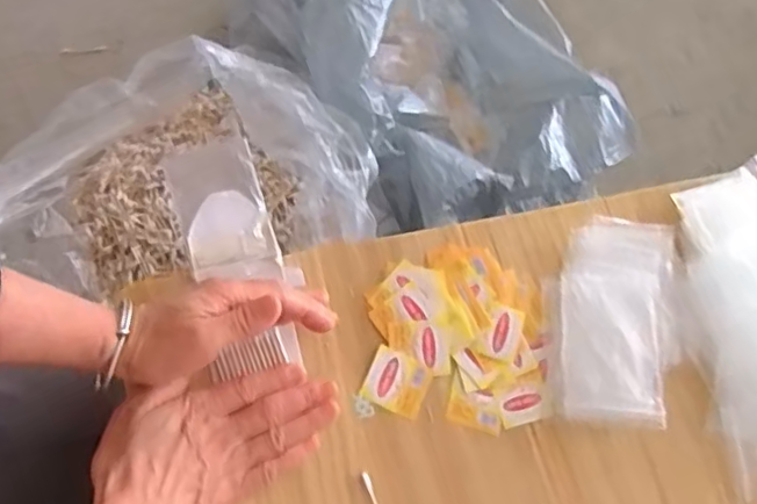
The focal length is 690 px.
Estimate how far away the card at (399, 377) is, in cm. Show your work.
Endpoints: (367, 370), (426, 395)
Physical size ≈ 4.4 cm
Apparent size = √((426 - 367)² + (395 - 370)²) = 64 px
Distance from the camera = focal length × physical size / apparent size = 690 × 4.4 / 64 = 47.4 cm
